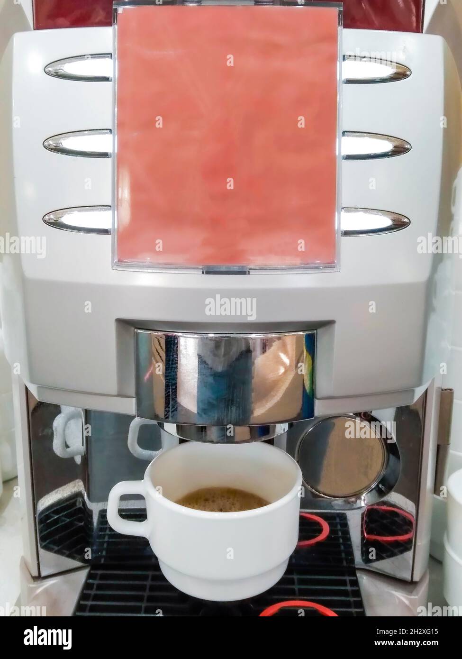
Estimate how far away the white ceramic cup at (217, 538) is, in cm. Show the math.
Edges: (107, 520), (299, 520)
True span ≈ 12.4 cm
Apparent span = 299 - 107 = 192 px
Focal length ≈ 540 px
Distance = focal length * true span / apparent span = 540 * 12.4 / 192 = 34.9 cm
